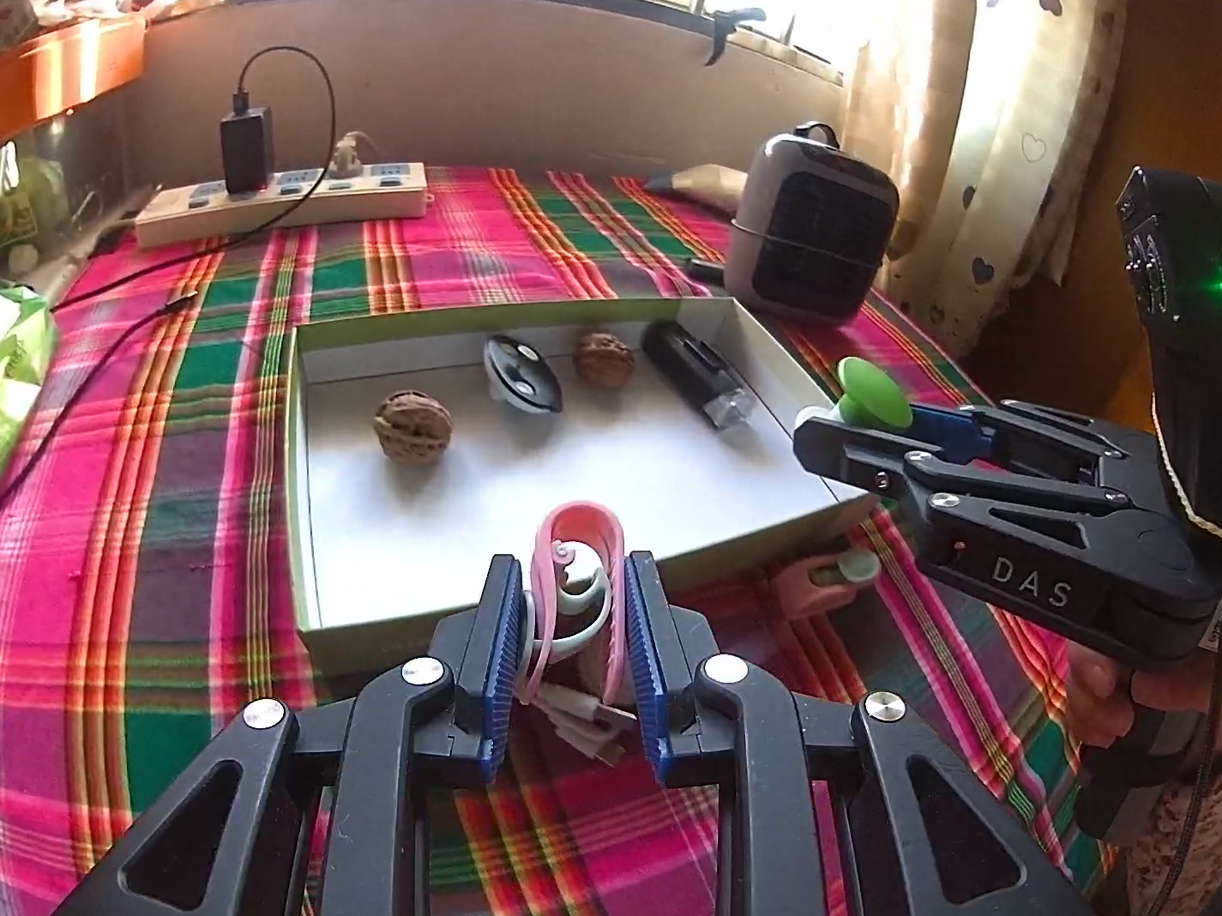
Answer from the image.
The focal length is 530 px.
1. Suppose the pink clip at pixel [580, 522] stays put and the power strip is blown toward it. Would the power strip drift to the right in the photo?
Yes.
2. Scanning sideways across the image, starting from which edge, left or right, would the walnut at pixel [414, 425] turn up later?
Right.
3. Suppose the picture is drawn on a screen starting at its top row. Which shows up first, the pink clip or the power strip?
The power strip.
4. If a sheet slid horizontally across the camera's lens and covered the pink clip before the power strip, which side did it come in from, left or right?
Right.
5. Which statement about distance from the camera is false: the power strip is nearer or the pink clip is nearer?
The power strip is nearer.
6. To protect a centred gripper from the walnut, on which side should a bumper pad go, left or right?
Left.
